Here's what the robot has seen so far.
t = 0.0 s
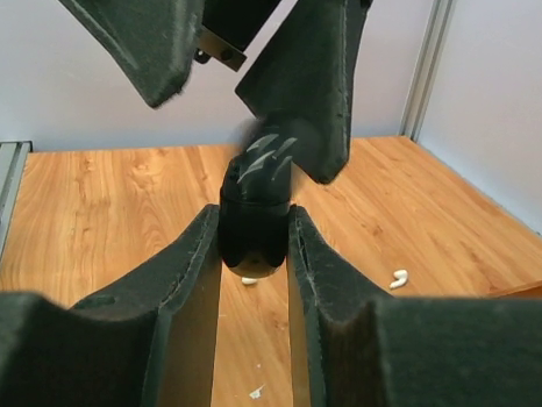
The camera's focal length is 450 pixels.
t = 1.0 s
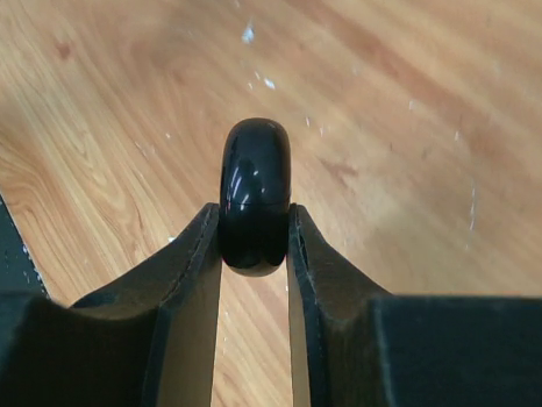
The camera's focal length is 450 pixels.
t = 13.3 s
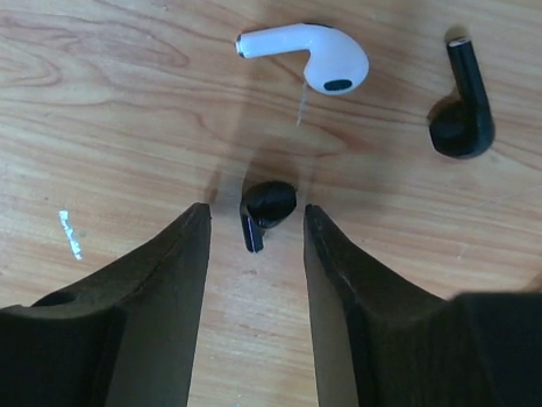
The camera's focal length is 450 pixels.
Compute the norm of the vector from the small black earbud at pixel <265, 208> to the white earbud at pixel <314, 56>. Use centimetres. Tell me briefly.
The distance is about 5.4 cm.
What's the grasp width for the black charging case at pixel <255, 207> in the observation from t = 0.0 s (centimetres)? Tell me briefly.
roughly 2.0 cm
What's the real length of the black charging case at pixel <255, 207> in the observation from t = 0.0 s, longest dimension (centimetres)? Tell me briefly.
Roughly 4.5 cm.
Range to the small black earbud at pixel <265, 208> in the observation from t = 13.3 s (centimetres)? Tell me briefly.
14.3 cm.
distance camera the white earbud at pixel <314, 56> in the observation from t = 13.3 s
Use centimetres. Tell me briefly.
11.1 cm.
